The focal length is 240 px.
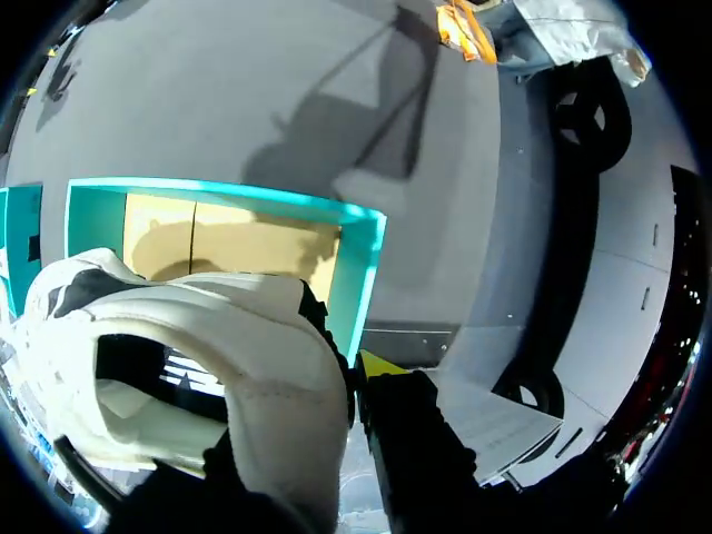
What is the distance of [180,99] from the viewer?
22.6cm

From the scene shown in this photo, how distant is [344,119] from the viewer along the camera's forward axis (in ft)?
0.970

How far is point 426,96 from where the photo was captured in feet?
1.016

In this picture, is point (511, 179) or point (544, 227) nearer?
point (511, 179)

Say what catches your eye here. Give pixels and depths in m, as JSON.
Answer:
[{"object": "box", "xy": [366, 279], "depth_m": 0.209}]

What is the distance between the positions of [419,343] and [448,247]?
0.183 m

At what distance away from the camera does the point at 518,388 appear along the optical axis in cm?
152.7

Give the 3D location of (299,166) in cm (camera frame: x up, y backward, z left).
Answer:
(13.7, -29.9, 6.7)

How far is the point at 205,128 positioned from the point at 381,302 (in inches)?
15.14

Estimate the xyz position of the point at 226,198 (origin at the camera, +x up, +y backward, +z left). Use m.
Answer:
(0.066, -0.200, 0.118)

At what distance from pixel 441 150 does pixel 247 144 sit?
0.302m

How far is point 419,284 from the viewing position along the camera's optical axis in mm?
381

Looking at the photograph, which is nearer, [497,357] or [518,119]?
[518,119]

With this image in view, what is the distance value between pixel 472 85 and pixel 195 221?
55.5 centimetres

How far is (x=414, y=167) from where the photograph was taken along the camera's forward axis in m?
0.334

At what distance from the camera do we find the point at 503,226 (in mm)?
1334

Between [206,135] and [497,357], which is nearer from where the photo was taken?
[206,135]

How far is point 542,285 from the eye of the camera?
1.577 metres
